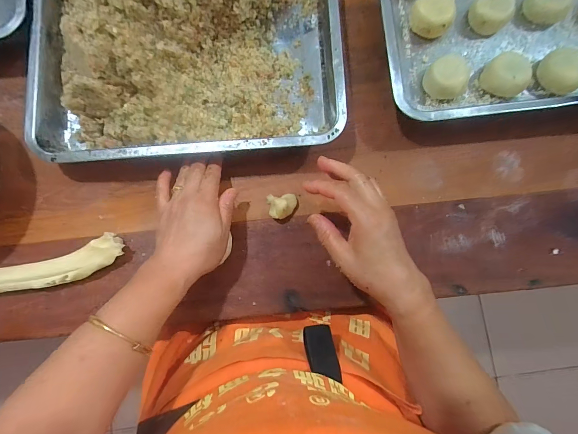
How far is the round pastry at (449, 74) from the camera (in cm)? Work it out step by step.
Edge pixels: (422, 77), (469, 77)
True span ≈ 6.1 cm
Span in pixels = 469 - 422 = 47 px
Focal length ≈ 310 px
Depth = focal length × true span / span in pixels = 310 × 6.1 / 47 = 40.2 cm
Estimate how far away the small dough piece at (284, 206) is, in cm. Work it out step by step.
Edge pixels: (267, 202), (298, 202)
True span ≈ 4.0 cm
Span in pixels = 298 - 267 = 31 px
Depth = focal length × true span / span in pixels = 310 × 4.0 / 31 = 40.0 cm
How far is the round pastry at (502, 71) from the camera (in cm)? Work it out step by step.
Edge pixels: (479, 74), (532, 74)
True span ≈ 6.8 cm
Span in pixels = 532 - 479 = 53 px
Depth = focal length × true span / span in pixels = 310 × 6.8 / 53 = 39.8 cm
